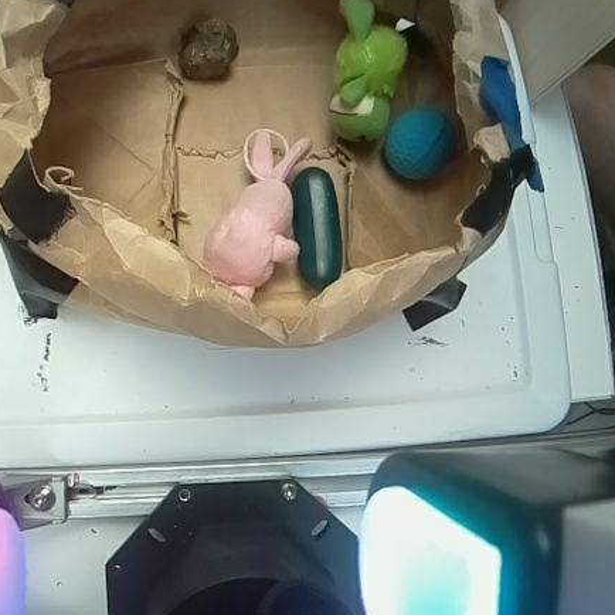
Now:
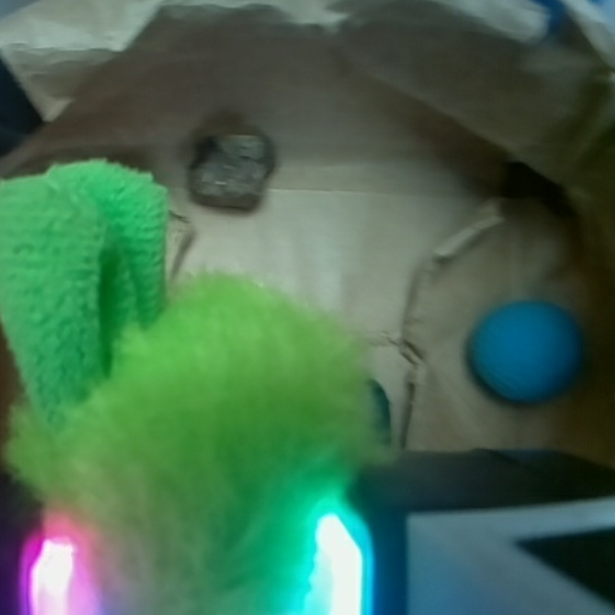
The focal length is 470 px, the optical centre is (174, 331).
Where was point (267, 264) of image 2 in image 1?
[239, 114]
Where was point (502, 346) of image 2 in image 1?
[401, 138]
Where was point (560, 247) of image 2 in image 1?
[434, 82]
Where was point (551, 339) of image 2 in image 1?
[431, 126]
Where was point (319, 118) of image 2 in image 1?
[263, 14]
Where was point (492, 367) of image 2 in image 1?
[397, 155]
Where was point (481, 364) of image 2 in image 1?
[390, 157]
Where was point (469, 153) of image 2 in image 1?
hidden
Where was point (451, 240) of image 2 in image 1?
hidden
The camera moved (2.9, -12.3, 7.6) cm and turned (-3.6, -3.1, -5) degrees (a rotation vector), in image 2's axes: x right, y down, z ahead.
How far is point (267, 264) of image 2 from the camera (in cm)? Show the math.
Same point in image 1: (239, 114)
Lens distortion: small
With the camera's turn undone = (239, 114) rotated by (3.6, 3.1, 5) degrees = (288, 83)
Disparity in y = 83 - 264 = -181 px
Pixels from centre = 83 - 331 = -248 px
Depth = (focal length · move down - pixels from centre · move ahead) / disparity = (470 · (-12.3) - (-248) · 7.6) / (-181) = (-5781 - (-1884.8)) / (-181) = -3896.2 / (-181) = 21.5 cm
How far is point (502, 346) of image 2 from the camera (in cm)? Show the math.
Same point in image 1: (401, 138)
Lens distortion: too large to triangulate
Depth by eye ≈ 17.7 cm
